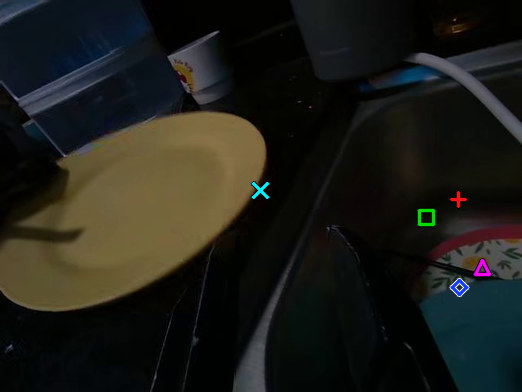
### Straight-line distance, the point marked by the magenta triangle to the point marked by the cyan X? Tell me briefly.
I get 26.1 centimetres.

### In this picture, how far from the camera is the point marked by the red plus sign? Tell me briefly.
Looks like 37.6 centimetres.

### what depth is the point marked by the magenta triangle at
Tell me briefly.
About 33.4 centimetres from the camera.

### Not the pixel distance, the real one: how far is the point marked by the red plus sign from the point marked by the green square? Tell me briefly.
4.0 centimetres or so.

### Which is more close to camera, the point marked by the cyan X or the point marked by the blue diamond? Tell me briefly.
The point marked by the cyan X is the nearer one.

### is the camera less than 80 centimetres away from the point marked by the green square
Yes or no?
Yes

